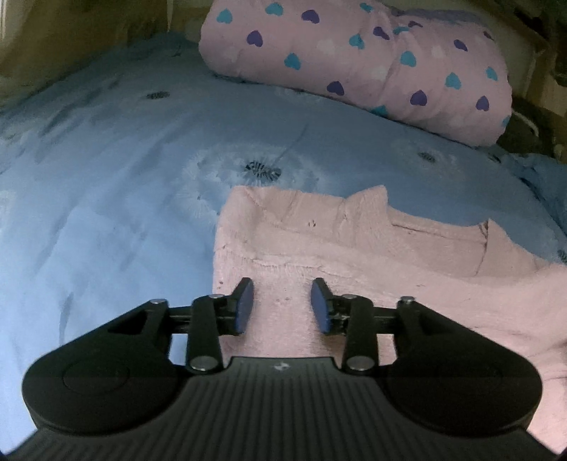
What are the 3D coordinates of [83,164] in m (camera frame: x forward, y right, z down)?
(0.279, -0.275, -0.079)

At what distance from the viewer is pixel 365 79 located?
52.0cm

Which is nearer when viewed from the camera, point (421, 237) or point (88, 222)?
point (88, 222)

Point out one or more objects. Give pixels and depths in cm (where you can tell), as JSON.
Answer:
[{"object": "pink heart-patterned pillow", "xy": [354, 60], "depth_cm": 50.0}, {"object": "blue dandelion-print sheet", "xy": [106, 199], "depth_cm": 24.0}, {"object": "pink fuzzy garment", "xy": [354, 255]}]

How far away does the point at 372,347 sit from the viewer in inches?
2.69

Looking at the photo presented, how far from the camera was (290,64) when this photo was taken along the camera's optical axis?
543 mm

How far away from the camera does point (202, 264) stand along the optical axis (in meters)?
0.205

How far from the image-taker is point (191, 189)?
0.270 m

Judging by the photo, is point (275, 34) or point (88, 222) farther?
point (275, 34)

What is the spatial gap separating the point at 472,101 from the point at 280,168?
0.539 m

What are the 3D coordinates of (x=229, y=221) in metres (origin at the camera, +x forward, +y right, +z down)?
(0.207, -0.043, -0.001)

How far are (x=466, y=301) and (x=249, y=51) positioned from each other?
64.7 centimetres

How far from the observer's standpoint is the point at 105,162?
0.288 m

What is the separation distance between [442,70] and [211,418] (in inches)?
27.26

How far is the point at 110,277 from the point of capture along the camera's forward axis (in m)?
0.179

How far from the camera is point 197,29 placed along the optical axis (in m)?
0.998

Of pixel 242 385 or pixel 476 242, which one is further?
pixel 476 242

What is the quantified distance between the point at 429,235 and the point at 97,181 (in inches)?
15.47
